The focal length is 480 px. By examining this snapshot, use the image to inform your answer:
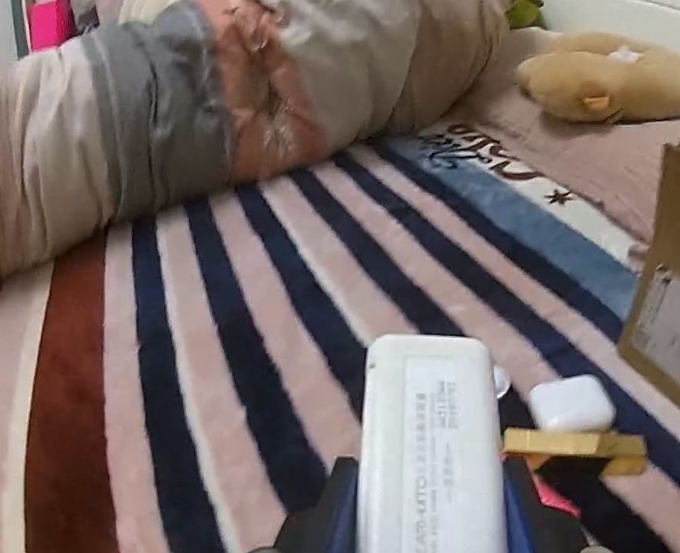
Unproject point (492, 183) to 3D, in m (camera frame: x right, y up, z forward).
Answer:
(0.183, 0.118, 0.560)

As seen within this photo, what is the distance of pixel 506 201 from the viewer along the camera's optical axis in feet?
1.704

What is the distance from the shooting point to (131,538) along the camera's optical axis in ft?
0.754

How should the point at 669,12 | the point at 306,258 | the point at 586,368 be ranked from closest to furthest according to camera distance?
the point at 586,368 → the point at 306,258 → the point at 669,12

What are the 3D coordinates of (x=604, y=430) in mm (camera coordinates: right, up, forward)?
(167, -96, 259)

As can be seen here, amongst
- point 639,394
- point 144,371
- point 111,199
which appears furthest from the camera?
point 111,199

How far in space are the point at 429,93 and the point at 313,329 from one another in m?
0.449

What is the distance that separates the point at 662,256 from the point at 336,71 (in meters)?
0.429

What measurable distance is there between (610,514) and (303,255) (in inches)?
13.68

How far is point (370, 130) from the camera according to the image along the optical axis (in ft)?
2.187

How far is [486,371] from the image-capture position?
12.1 centimetres

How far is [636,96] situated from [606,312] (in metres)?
0.342

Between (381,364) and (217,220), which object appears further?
(217,220)

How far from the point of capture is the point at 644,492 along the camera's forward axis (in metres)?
0.216

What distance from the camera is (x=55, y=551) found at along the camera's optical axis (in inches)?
8.70

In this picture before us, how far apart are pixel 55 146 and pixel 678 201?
0.552 metres

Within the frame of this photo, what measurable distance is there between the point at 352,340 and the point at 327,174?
1.058 ft

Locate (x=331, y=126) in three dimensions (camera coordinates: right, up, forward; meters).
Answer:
(-0.017, 0.195, 0.603)

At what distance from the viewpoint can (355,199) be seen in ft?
1.804

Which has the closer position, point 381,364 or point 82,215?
point 381,364

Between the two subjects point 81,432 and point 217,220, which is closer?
point 81,432

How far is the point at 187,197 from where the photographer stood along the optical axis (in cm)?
58.4

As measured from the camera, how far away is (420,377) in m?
0.123
